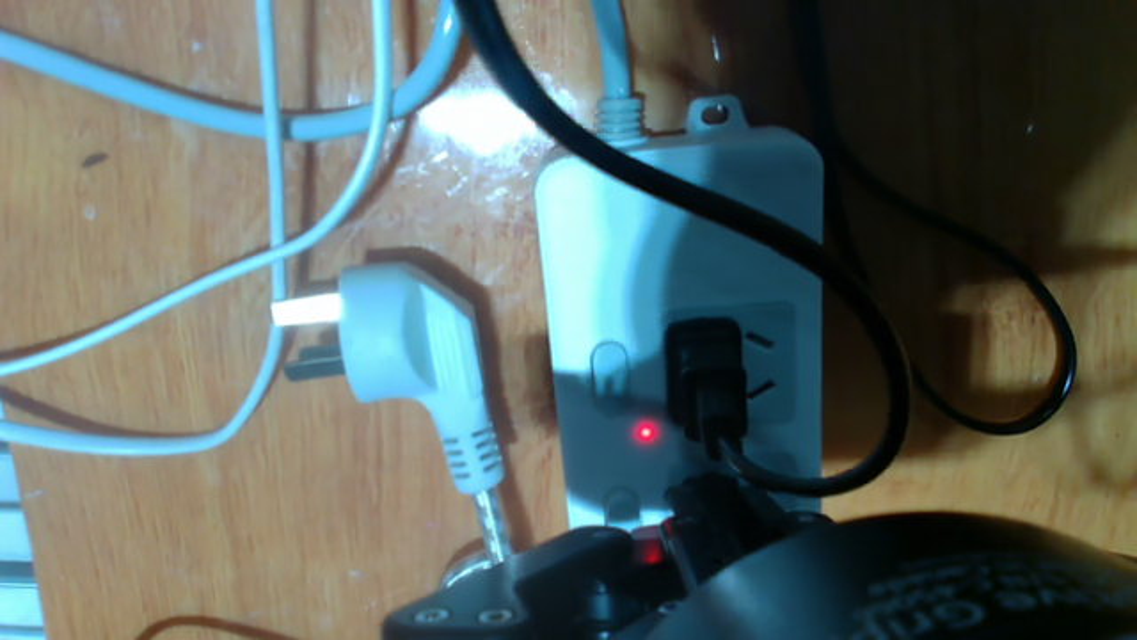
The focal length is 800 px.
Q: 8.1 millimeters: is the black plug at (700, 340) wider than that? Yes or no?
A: yes
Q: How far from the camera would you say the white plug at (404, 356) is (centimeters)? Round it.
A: Approximately 20 centimeters.
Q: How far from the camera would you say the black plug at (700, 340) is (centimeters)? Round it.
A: The camera is 20 centimeters from the black plug at (700, 340).
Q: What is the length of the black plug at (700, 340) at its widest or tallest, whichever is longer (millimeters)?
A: I'd put the black plug at (700, 340) at 34 millimeters.
